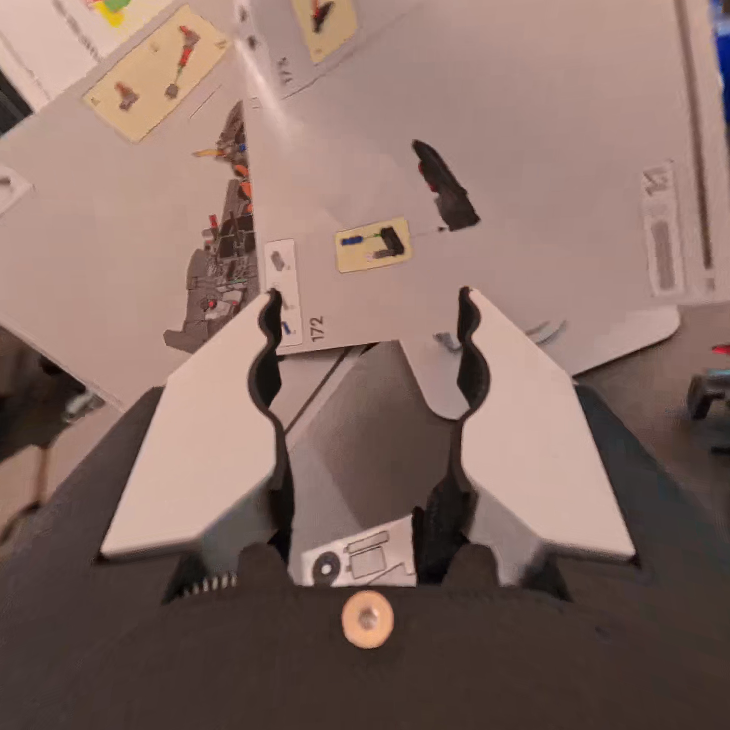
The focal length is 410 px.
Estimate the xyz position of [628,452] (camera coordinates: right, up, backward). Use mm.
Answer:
(48, -16, -76)

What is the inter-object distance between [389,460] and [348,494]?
0.140 ft

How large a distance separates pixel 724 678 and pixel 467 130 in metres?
0.169

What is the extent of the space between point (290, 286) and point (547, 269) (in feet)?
0.381

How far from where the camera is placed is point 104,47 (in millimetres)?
206

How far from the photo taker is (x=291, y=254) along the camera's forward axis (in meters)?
0.199

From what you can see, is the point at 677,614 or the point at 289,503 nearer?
the point at 677,614

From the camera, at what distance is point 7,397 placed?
2113 mm

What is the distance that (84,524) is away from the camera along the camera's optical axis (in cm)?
6.6

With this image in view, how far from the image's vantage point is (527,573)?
67mm

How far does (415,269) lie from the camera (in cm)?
18.4

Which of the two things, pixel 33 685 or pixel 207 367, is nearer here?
pixel 33 685

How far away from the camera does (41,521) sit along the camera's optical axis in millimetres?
67

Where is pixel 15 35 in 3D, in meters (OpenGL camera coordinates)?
(-0.178, 0.168, -0.199)

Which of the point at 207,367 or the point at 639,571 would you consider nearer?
the point at 639,571

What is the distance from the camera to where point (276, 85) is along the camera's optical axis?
0.194 m

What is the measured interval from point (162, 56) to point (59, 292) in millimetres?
128

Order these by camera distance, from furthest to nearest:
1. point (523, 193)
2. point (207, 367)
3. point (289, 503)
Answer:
point (289, 503), point (523, 193), point (207, 367)

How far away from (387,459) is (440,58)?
11.10 inches

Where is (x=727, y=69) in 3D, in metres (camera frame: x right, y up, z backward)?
(0.412, 0.336, -0.435)

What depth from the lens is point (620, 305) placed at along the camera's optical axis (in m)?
0.148

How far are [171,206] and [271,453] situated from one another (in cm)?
17.0

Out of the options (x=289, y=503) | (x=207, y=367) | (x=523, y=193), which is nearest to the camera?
(x=207, y=367)
